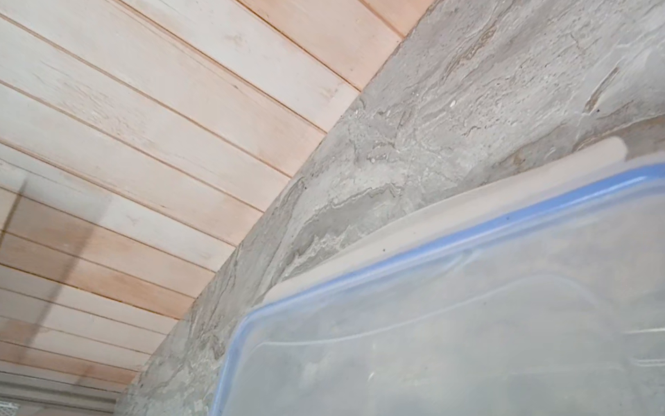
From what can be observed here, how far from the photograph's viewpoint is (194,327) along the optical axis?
691 millimetres

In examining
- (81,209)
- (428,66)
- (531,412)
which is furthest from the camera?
(81,209)

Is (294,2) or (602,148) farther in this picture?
(294,2)

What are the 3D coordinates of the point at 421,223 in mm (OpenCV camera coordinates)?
(60, 10, 304)

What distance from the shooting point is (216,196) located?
2.099 feet

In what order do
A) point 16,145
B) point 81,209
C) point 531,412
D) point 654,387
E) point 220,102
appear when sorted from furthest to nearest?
point 81,209 → point 16,145 → point 220,102 → point 531,412 → point 654,387

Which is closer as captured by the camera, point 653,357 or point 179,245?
point 653,357

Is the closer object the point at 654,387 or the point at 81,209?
the point at 654,387

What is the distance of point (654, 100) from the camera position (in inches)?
7.16

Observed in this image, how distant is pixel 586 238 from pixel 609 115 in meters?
0.059

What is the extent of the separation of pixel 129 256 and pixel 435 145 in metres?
0.536

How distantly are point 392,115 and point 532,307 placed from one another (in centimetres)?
23.5

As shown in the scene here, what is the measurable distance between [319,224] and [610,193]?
0.973 ft

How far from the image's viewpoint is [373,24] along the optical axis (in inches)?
18.73

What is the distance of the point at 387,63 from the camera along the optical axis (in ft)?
1.471

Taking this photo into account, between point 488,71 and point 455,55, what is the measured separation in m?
0.052

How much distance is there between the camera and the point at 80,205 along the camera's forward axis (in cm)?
66.4

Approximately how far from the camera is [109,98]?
0.558 meters

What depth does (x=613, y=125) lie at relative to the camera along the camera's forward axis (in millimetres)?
196

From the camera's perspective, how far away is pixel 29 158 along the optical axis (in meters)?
0.620

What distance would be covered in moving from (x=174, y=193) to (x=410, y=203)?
1.300 ft

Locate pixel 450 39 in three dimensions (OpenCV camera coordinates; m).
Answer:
(0.093, -0.122, 0.360)

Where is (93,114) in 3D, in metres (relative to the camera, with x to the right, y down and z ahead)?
(-0.242, -0.089, 0.574)
